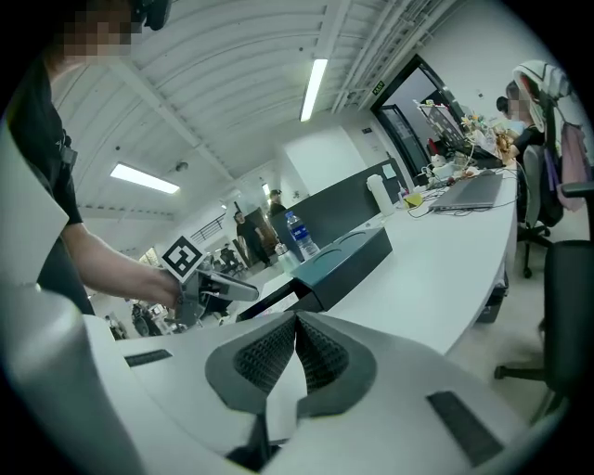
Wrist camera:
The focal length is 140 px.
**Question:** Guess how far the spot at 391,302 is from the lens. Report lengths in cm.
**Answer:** about 19.3 centimetres

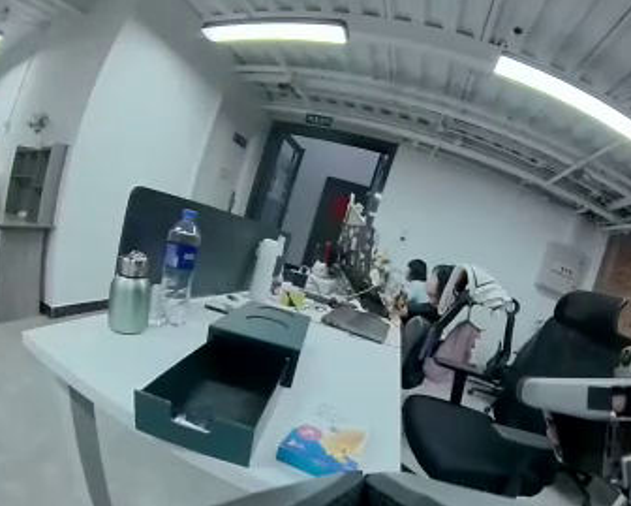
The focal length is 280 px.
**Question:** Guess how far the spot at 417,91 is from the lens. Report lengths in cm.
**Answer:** about 281.5 centimetres

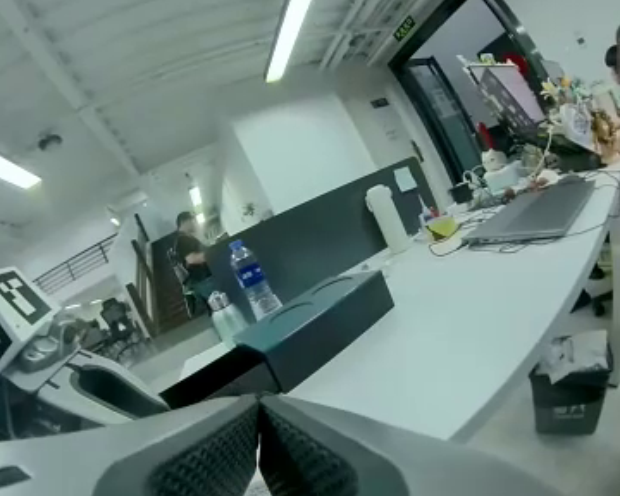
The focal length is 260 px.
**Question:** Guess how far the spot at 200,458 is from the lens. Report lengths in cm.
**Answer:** about 6.2 centimetres

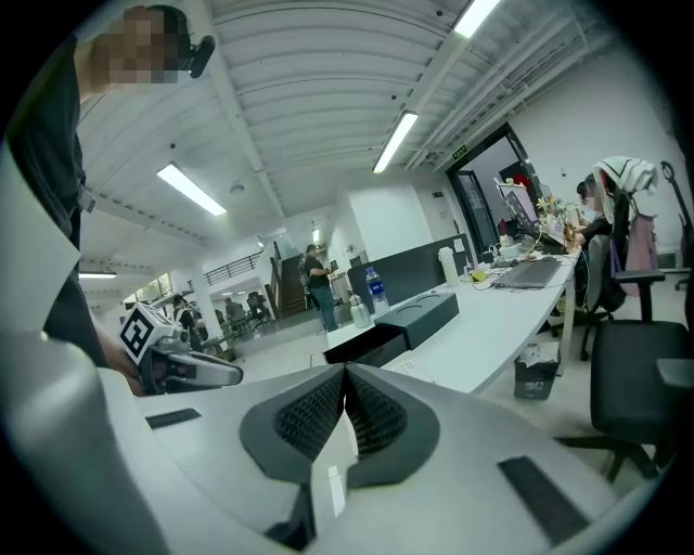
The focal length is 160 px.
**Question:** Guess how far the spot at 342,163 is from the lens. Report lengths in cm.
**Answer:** about 251.8 centimetres

